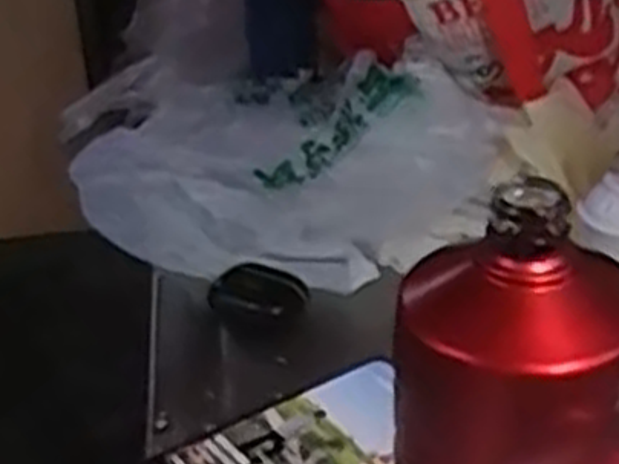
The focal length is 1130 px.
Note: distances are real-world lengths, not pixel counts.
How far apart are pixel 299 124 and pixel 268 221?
0.083 metres

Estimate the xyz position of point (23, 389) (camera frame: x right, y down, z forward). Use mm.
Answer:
(-442, 244, 1735)

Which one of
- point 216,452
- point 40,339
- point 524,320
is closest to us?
point 524,320

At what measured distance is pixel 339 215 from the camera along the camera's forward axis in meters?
0.784

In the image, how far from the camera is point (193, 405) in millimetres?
635

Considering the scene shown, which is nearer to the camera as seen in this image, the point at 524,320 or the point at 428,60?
the point at 524,320

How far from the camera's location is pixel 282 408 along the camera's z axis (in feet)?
1.986

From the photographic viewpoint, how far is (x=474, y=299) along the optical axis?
0.375 metres

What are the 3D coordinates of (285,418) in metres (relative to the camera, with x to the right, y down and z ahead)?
(-0.013, 0.100, 0.598)

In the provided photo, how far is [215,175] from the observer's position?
33.27 inches

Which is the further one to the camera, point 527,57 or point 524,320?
point 527,57

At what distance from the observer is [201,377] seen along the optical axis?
66.0 centimetres

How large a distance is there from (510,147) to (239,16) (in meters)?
0.337

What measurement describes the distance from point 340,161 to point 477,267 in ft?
1.374

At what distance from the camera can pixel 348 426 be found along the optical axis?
59.9 cm

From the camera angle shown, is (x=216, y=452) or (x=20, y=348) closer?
(x=216, y=452)

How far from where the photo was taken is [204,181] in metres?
0.840

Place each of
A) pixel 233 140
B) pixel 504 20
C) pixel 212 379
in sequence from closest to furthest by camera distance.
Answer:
1. pixel 212 379
2. pixel 504 20
3. pixel 233 140

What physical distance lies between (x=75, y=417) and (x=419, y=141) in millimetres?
1124

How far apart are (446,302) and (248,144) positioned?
19.42 inches

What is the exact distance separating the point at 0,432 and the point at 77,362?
16.9 centimetres

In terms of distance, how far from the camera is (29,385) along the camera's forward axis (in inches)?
68.79

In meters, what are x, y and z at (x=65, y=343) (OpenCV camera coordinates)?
(-0.398, 0.182, 1.831)
